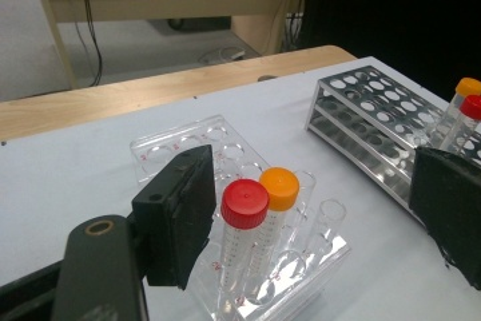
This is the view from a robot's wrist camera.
I need the width of the red cap at <245, 203>. In inches, please.
Answer:
0.8 inches
I want to know how far the red cap at <245, 203> is from the camera. In inches, please.
Answer:
4.9 inches
dist the red cap at <245, 203> to the orange cap at <278, 187>, in inches?
Answer:
0.9 inches
